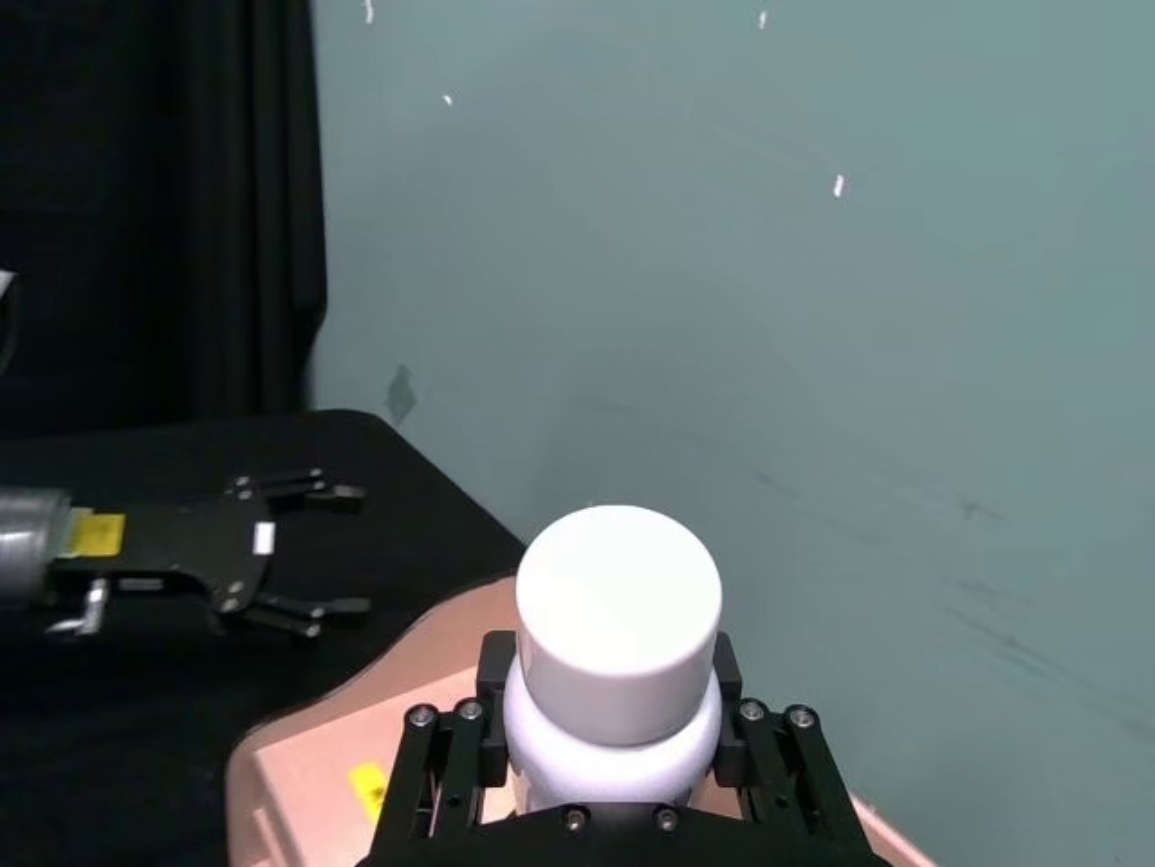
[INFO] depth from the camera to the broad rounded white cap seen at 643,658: 11.3 cm.
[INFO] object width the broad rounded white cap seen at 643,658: 3.2 cm.
